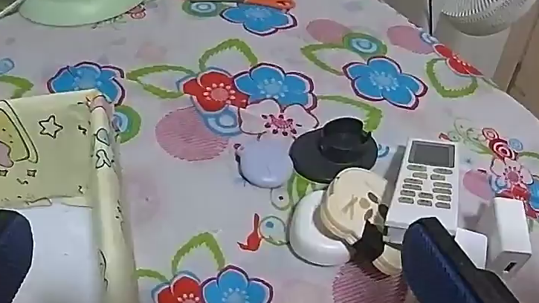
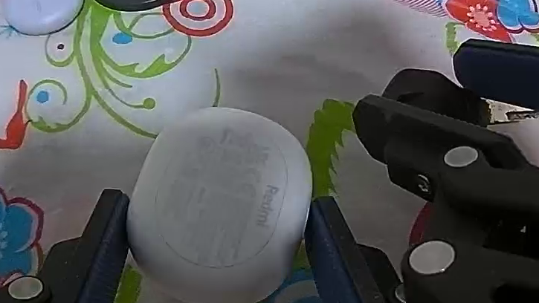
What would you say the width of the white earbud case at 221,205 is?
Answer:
Approx. 43 millimetres
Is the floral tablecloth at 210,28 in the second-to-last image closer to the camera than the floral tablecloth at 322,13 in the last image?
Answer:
Nope
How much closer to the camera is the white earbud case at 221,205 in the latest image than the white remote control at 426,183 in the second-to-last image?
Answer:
165 millimetres
